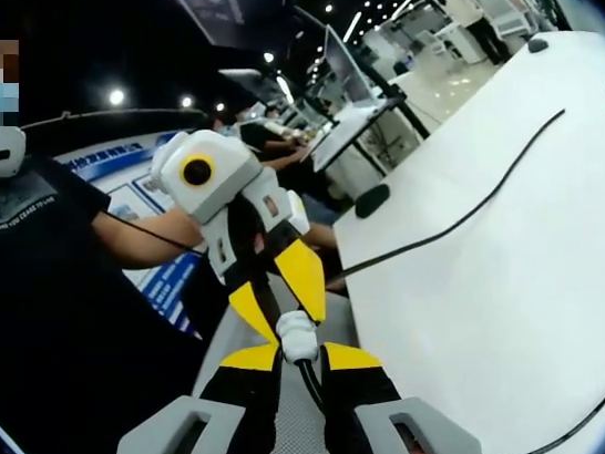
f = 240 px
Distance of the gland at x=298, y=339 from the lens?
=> 4.3 inches
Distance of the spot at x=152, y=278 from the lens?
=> 54.0 inches
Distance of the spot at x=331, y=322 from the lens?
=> 13.2 inches
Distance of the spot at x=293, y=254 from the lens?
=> 6.1 inches
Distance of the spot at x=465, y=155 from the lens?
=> 14.3 inches
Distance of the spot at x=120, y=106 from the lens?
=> 59.1 inches
